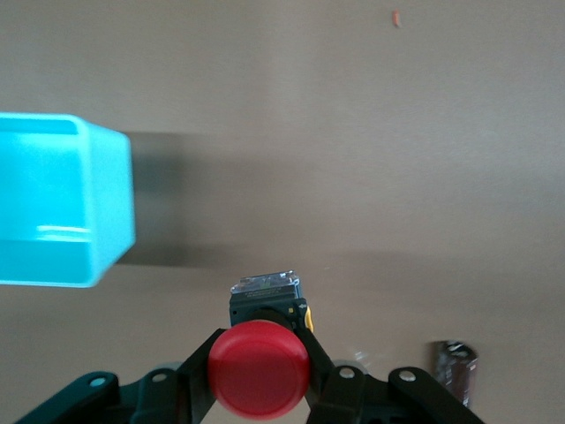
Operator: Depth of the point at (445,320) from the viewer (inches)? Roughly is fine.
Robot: approx. 12 inches
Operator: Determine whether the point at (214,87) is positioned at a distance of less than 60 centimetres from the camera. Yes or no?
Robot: yes
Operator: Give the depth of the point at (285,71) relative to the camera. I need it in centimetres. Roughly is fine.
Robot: approx. 26 centimetres
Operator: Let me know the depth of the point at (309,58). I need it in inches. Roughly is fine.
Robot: approx. 10 inches
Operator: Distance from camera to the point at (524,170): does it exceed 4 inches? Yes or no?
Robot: yes
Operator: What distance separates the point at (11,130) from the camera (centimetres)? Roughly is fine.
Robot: approx. 26 centimetres
